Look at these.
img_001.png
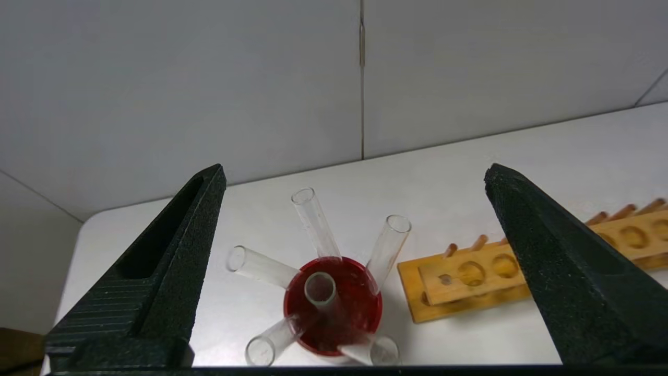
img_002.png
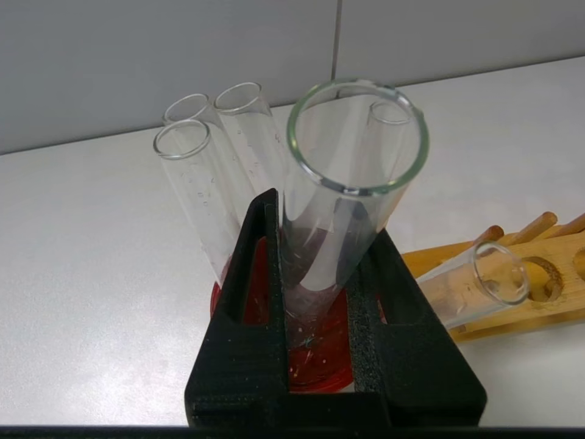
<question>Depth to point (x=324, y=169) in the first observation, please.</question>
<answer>about 0.465 m</answer>
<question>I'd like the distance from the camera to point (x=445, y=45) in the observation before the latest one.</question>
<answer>about 0.335 m</answer>
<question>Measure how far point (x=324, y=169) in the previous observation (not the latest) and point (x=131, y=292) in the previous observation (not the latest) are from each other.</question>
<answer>about 0.397 m</answer>
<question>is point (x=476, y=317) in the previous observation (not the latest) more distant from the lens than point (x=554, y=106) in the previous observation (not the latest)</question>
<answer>no</answer>
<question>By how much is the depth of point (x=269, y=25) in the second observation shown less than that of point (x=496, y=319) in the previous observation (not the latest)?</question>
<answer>0.069 m</answer>
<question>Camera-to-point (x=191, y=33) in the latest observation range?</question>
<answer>about 0.269 m</answer>
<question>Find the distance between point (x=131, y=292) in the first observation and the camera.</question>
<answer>about 0.072 m</answer>
